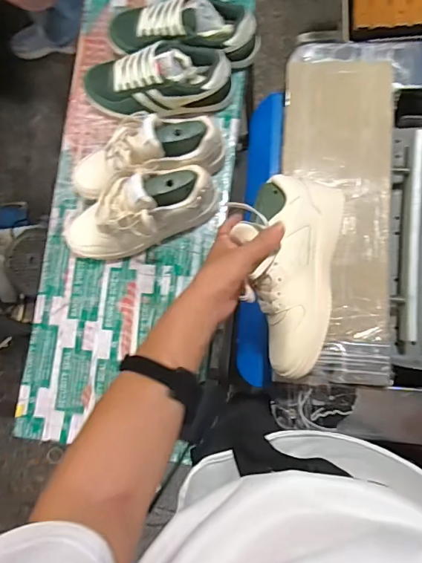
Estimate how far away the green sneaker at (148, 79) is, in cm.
72.8
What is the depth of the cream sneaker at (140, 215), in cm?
70.0
